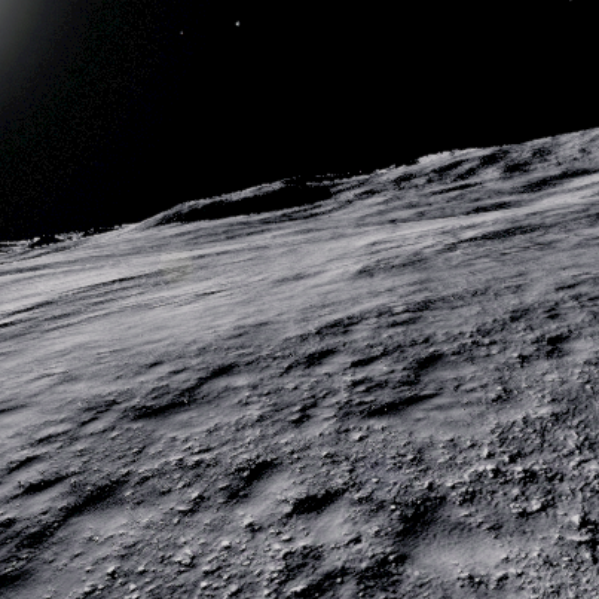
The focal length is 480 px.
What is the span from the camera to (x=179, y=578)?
4.35m

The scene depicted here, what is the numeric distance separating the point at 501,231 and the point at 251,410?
19.8 meters

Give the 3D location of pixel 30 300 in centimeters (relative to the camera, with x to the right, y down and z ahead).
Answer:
(-1621, 19, 2764)

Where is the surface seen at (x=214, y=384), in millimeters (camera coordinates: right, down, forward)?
(-1688, 1710, 9155)

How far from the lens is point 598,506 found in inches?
182

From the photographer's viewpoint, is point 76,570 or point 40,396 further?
point 40,396

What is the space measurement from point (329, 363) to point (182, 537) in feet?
16.1

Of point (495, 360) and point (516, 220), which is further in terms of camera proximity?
point (516, 220)

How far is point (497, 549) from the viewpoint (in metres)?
4.25

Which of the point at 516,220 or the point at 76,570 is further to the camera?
the point at 516,220

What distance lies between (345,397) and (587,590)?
4.33 metres

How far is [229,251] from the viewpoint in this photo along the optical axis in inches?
1491

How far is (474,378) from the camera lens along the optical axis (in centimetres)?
771

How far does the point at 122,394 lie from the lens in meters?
9.40

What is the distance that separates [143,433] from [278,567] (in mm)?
4011

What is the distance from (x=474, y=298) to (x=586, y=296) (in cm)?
228

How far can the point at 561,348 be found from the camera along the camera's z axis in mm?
8316

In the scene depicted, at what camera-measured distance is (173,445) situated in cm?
699

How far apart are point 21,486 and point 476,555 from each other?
616 cm

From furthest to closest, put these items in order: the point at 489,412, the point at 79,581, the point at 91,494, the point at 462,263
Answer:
1. the point at 462,263
2. the point at 489,412
3. the point at 91,494
4. the point at 79,581

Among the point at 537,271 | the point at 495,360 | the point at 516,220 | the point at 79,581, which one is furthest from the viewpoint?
the point at 516,220

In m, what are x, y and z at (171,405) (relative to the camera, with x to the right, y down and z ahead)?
(-2.38, 1.99, 8.49)

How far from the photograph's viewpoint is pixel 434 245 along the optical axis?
22.6 metres
